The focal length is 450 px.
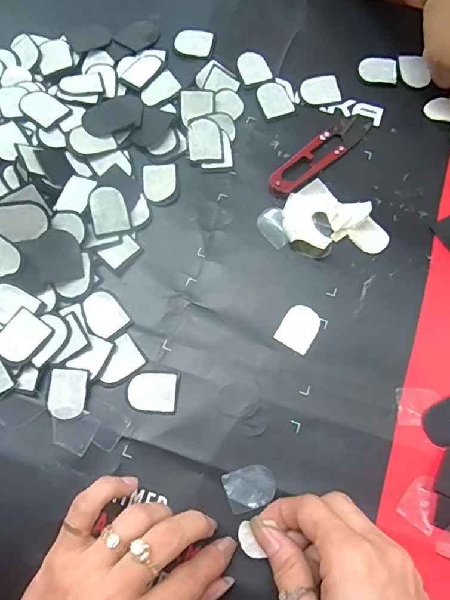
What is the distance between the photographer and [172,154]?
0.33 meters

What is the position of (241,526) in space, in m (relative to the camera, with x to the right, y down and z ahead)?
(0.010, 0.136, 0.267)

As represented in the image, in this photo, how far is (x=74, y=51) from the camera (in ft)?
1.17

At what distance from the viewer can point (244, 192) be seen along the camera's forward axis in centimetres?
33.3

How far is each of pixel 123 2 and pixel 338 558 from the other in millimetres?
426

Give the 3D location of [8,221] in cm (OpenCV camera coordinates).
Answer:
(-13.9, -5.0, 28.6)

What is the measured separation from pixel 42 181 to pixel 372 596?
0.985ft

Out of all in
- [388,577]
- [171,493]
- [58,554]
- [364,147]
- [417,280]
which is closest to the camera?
[388,577]

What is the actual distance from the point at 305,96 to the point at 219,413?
256mm

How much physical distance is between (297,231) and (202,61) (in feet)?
0.54

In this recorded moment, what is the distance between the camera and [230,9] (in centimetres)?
37.7

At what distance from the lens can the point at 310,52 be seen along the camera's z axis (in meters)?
0.37

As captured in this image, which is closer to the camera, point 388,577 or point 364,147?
point 388,577

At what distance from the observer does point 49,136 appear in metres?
0.32

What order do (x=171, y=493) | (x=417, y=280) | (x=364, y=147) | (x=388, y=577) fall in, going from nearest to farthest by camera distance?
1. (x=388, y=577)
2. (x=171, y=493)
3. (x=417, y=280)
4. (x=364, y=147)

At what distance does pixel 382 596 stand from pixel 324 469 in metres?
0.09

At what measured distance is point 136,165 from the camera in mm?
328

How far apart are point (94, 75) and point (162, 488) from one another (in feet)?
1.01

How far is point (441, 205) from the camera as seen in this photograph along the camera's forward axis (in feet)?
1.09

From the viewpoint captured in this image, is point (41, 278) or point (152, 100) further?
point (152, 100)

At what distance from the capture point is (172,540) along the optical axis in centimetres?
22.1

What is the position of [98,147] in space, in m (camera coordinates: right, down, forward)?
(-0.092, -0.111, 0.323)
